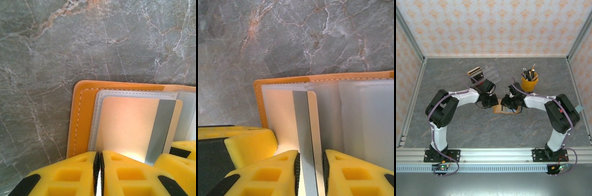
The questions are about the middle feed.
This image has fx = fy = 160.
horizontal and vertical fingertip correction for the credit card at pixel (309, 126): left: 0.1 cm, up: 1.7 cm
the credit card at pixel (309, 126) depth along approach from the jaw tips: 0.6 cm
